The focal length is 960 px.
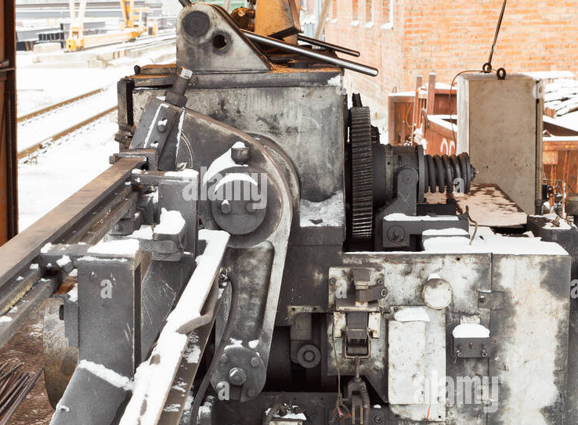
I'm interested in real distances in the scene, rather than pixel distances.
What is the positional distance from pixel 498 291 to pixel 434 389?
16.2 inches

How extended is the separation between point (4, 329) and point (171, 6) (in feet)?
176

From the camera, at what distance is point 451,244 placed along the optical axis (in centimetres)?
349

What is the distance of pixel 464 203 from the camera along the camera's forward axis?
4.75 meters

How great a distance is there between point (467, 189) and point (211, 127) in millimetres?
1477

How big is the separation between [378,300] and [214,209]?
2.48 ft

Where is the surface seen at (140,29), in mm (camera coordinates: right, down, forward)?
(-6227, -7690, 40086)

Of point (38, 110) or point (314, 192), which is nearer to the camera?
point (314, 192)

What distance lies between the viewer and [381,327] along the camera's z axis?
3.44 m

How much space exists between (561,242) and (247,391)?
62.1 inches

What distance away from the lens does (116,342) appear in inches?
72.9

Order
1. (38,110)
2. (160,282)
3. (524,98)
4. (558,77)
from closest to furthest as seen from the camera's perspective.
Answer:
(160,282)
(524,98)
(558,77)
(38,110)

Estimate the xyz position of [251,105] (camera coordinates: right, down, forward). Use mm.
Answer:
(-138, -389, 3488)

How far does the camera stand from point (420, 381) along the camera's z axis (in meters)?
3.40

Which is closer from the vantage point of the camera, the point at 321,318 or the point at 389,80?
the point at 321,318

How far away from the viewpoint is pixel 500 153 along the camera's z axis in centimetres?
671

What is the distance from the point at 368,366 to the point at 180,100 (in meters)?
1.16

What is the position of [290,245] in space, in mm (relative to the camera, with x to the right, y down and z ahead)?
(3, 117, 3415)

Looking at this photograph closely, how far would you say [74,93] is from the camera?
23.3 m

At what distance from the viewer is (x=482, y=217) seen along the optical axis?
4.31m

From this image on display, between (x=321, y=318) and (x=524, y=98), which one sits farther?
(x=524, y=98)

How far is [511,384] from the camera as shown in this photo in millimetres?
3483

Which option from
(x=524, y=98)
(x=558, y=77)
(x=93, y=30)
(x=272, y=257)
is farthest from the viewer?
(x=93, y=30)
